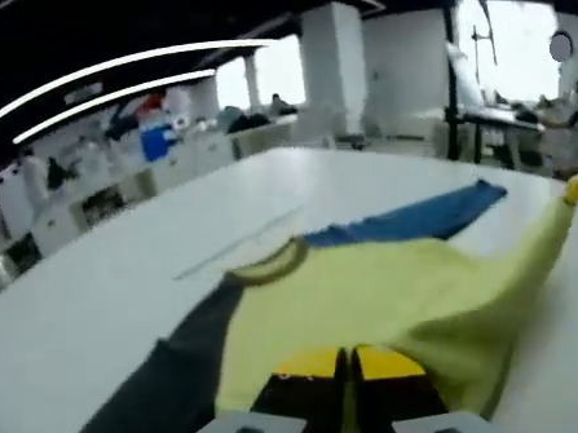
The spot at (431, 216) lies at roughly 42 cm from the camera.
In terms of distance to the camera, between the spot at (224, 177) and the spot at (391, 357) the larger belongs to the spot at (224, 177).
The spot at (348, 42) has a depth from the camera of 360 cm.
The z-distance from the camera to the spot at (188, 171) is 227 cm.
By my estimate, the spot at (404, 269) is 31 cm from the camera.
Seen from the camera, the spot at (552, 275) lies at a depth of 22 cm.
The distance of the spot at (431, 216) from the spot at (404, 269) is about 16 cm.
